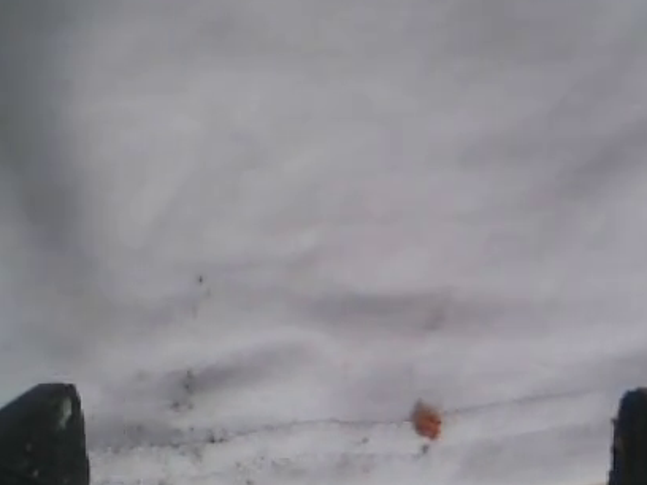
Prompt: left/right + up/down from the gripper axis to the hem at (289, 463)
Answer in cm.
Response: left 1 cm, then down 3 cm

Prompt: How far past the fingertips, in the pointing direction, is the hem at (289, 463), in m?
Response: ~0.03 m

